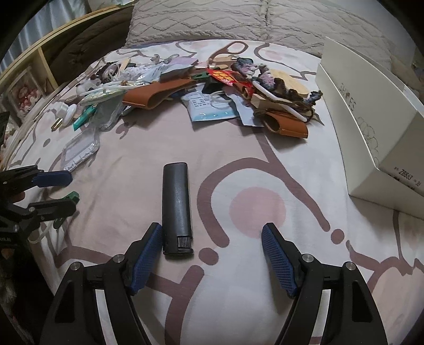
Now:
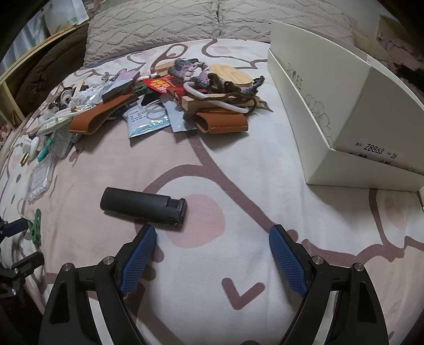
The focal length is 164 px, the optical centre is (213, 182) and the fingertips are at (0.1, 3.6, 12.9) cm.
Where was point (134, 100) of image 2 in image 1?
[192, 86]
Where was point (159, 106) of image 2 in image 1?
[222, 98]
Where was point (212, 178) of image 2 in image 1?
[277, 175]
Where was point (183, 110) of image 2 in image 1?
[252, 106]
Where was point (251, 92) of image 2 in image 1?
[310, 103]
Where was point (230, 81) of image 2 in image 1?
[294, 90]
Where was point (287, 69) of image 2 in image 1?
[340, 88]
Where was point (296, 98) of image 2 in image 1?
[348, 118]
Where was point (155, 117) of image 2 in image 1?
[219, 107]
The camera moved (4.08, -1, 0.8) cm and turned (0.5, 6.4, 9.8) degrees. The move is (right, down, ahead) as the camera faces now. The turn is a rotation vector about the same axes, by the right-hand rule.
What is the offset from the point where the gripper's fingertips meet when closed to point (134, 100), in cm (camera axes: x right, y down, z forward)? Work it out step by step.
Same point in image 1: (192, 86)
Lens distortion: too large to triangulate
Depth by eye: about 21.0 cm
Right of the camera: about -12.4 cm
Down from the camera: about -12.7 cm
Offset = (right, down, depth) - fingertips = (-12.4, -12.7, 21.0) - (0.1, 3.6, 12.9) = (-12.5, -16.3, 8.1) cm
Between the fingers? no
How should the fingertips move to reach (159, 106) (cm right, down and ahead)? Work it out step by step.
Same point in image 1: (222, 98)
Lens distortion: too large to triangulate
Depth by eye: about 18.7 cm
Right of the camera: about -7.0 cm
Down from the camera: about -9.8 cm
Offset = (right, down, depth) - fingertips = (-7.0, -9.8, 18.7) - (0.1, 3.6, 12.9) = (-7.1, -13.4, 5.8) cm
Between the fingers? no
